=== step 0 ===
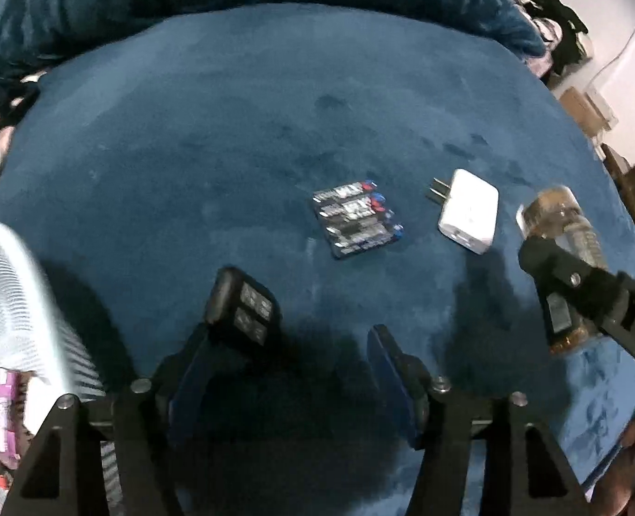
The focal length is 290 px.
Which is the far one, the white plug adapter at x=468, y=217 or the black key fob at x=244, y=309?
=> Looking at the white plug adapter at x=468, y=217 and the black key fob at x=244, y=309, the one further back is the white plug adapter.
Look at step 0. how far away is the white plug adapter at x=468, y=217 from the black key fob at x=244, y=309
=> The distance from the black key fob at x=244, y=309 to the white plug adapter at x=468, y=217 is 16.8 centimeters.
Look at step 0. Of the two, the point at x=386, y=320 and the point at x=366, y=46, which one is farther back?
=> Between the point at x=386, y=320 and the point at x=366, y=46, the one lying at greater depth is the point at x=366, y=46.
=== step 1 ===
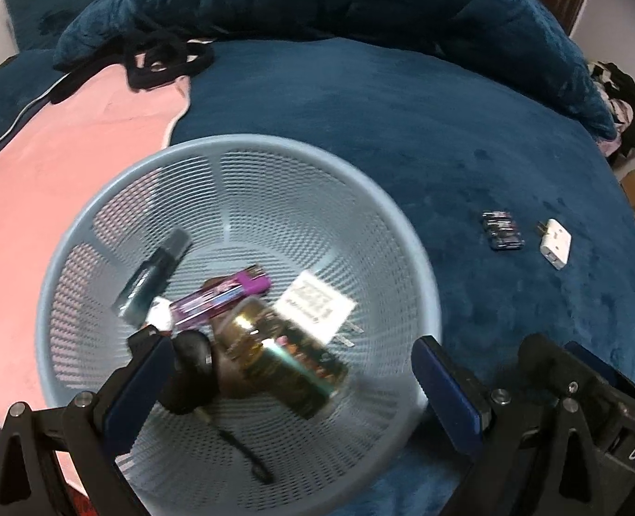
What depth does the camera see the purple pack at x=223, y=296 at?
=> From the viewpoint of this photo, the purple pack at x=223, y=296 is 19.4 centimeters away.
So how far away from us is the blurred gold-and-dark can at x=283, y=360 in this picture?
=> Judging by eye, the blurred gold-and-dark can at x=283, y=360 is 15.2 centimeters from the camera.
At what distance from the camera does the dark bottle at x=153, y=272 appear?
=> The dark bottle at x=153, y=272 is at a depth of 19.6 centimeters.
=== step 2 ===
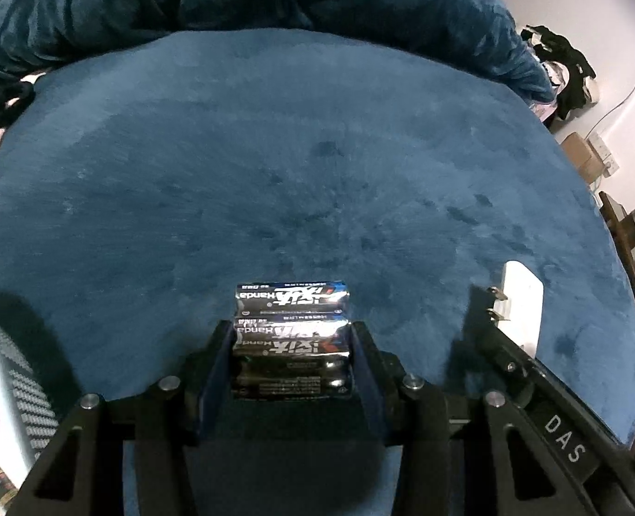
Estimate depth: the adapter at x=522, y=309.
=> The distance from the camera to the adapter at x=522, y=309 is 13.9 centimeters.
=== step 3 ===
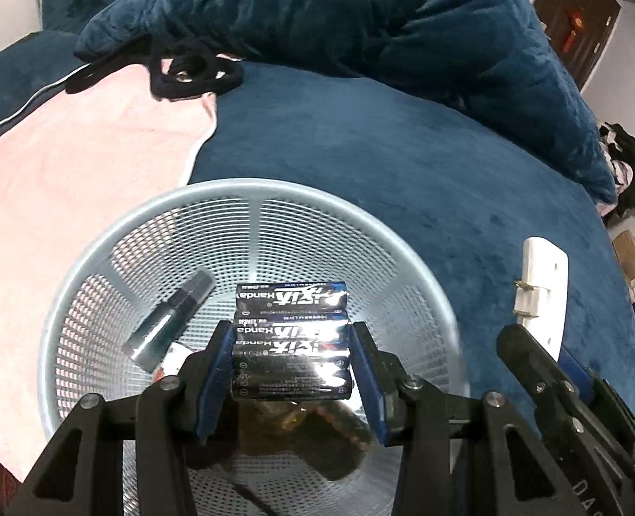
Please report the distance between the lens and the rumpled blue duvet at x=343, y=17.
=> The distance between the lens and the rumpled blue duvet at x=343, y=17 is 39.5 centimeters.
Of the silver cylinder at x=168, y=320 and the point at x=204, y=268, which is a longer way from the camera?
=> Between the silver cylinder at x=168, y=320 and the point at x=204, y=268, the object deeper in the scene is the point at x=204, y=268.
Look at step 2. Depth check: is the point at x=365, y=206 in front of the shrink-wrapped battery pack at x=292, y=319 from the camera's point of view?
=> No.
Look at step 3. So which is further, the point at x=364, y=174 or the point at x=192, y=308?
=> Of the point at x=364, y=174 and the point at x=192, y=308, the one sitting further away is the point at x=364, y=174.
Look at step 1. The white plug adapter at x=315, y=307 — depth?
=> The camera depth at the white plug adapter at x=315, y=307 is 18.9 centimeters.
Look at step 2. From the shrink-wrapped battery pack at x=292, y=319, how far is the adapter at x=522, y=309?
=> The vector from the shrink-wrapped battery pack at x=292, y=319 to the adapter at x=522, y=309 has a length of 13.8 centimeters.
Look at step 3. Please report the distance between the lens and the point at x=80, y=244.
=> Looking through the camera, the point at x=80, y=244 is about 20.1 centimeters away.
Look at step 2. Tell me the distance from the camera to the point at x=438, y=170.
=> Looking through the camera, the point at x=438, y=170 is about 25.4 centimeters away.
